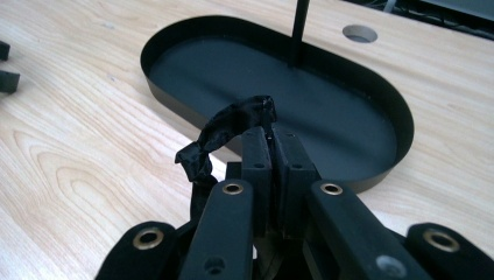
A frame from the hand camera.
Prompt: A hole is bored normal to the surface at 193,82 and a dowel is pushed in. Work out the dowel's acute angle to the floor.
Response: Roughly 89°.

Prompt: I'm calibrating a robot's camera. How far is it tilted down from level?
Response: Roughly 53°.

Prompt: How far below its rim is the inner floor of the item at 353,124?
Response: Roughly 2.6 centimetres.

